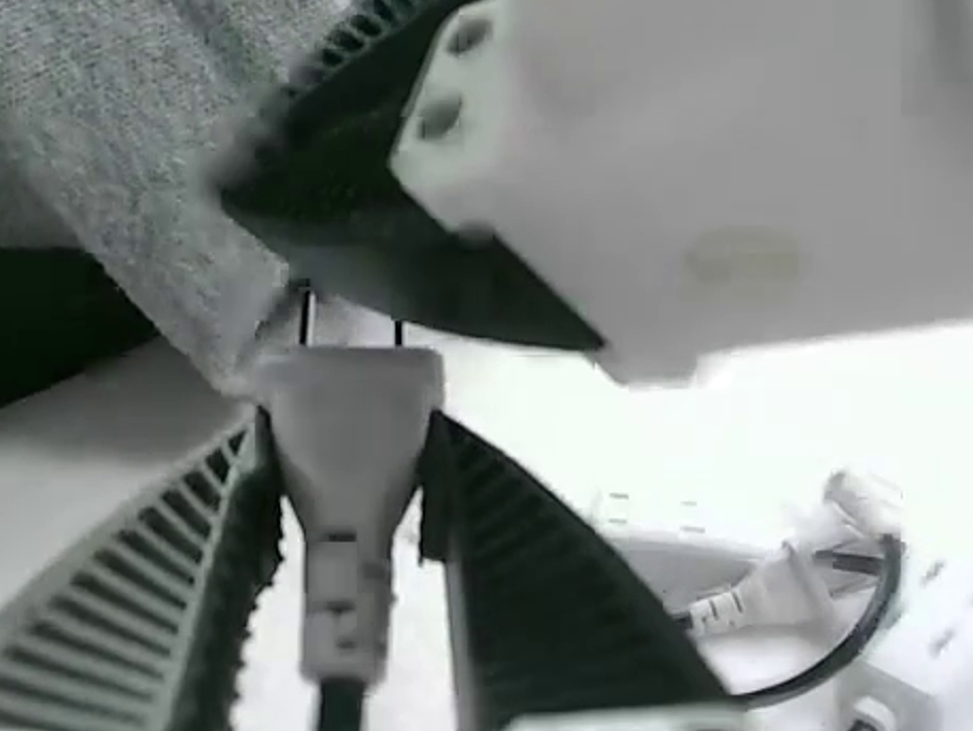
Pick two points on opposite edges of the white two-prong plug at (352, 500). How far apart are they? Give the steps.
True span ≈ 4.3 cm
Edge pixels: (352, 349), (352, 681)
Apparent span = 681 - 349 = 332 px
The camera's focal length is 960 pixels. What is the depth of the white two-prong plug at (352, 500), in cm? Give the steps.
Depth = focal length × true span / apparent span = 960 × 4.3 / 332 = 12.4 cm
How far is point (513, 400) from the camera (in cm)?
41.1
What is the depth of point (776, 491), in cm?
33.5
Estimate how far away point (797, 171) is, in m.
0.086
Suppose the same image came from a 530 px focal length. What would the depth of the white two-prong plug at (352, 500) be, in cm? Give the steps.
Depth = focal length × true span / apparent span = 530 × 4.3 / 332 = 6.9 cm
